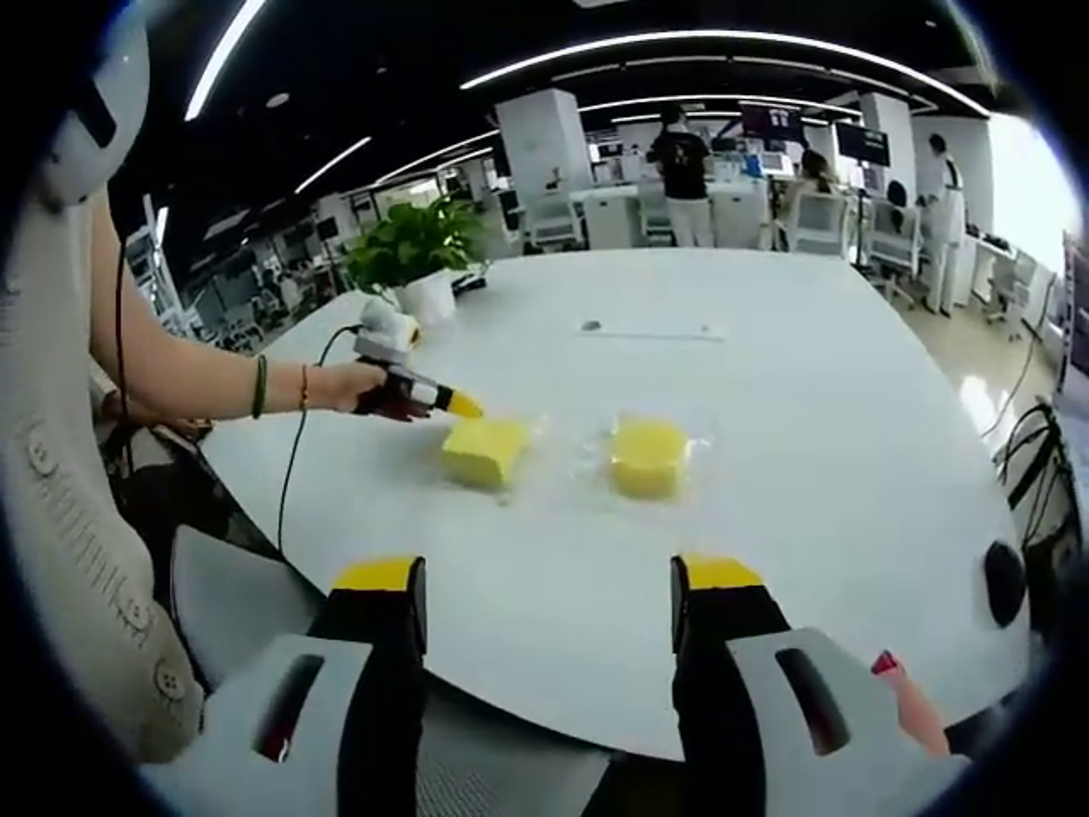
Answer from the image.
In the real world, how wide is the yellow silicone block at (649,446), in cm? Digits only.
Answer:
7.3
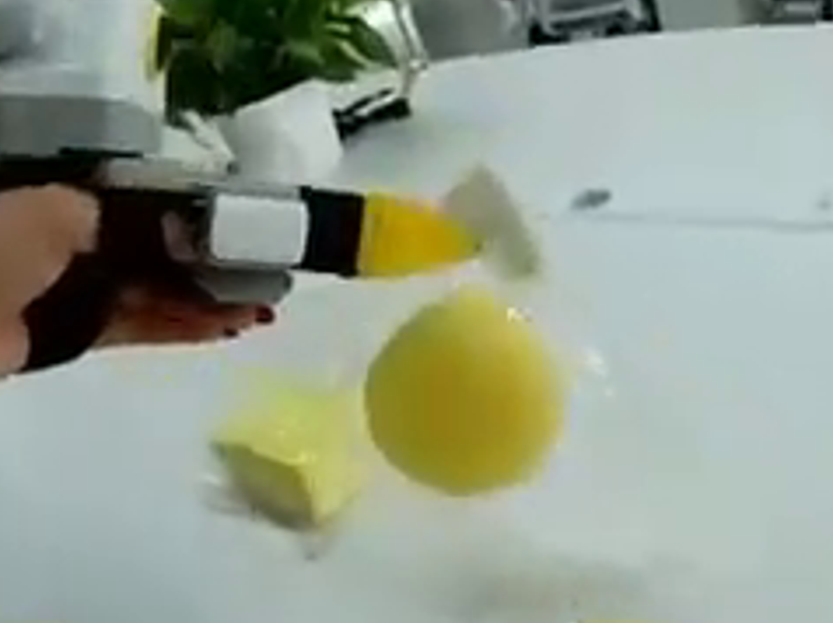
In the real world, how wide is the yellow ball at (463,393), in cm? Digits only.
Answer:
7.6
